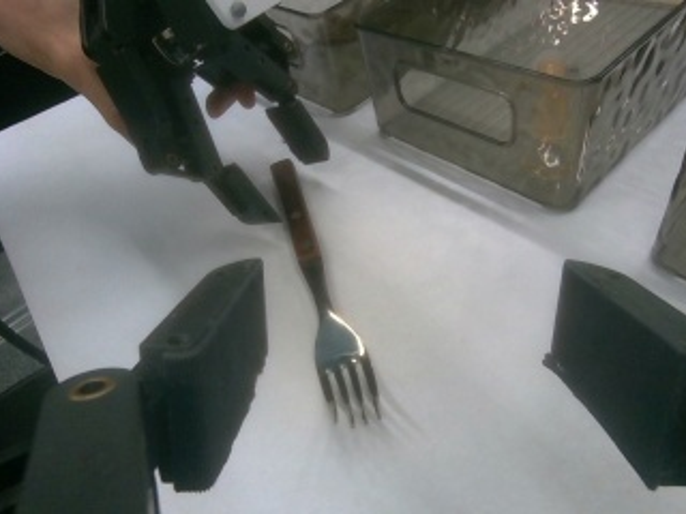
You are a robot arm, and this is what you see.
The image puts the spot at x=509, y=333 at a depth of 20.5 cm.
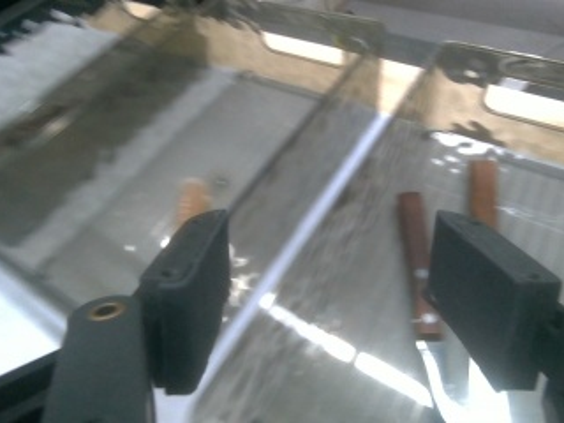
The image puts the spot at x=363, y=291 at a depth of 23.3 cm.
